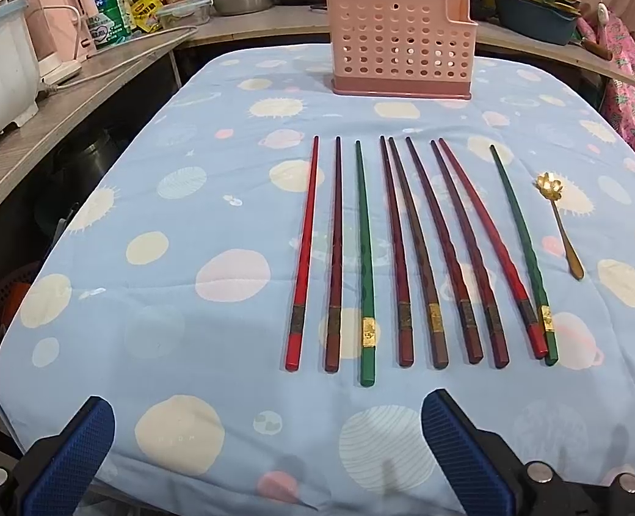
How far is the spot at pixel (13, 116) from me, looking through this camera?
13.8 inches.
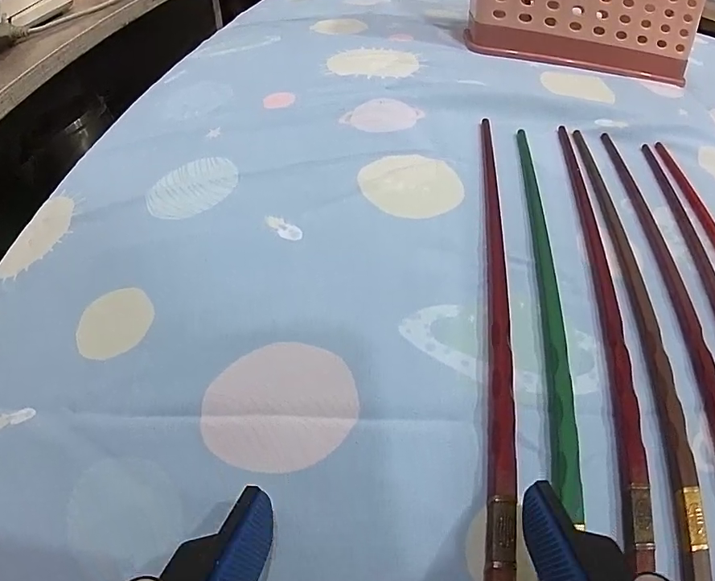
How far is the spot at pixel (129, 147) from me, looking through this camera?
10.4 inches.
